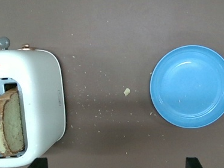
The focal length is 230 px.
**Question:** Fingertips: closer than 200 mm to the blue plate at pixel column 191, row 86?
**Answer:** no

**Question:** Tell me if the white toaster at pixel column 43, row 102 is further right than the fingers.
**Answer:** no

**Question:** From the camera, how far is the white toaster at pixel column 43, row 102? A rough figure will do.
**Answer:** 454 mm

